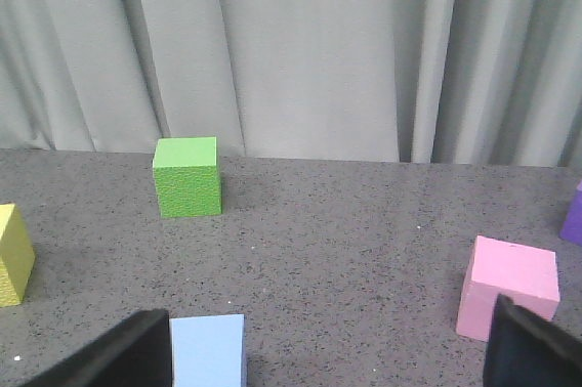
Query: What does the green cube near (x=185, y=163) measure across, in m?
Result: 0.06 m, roughly.
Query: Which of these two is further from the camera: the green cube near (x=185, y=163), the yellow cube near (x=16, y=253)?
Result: That's the green cube.
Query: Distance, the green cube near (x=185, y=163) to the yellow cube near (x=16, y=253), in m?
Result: 0.16 m or so.
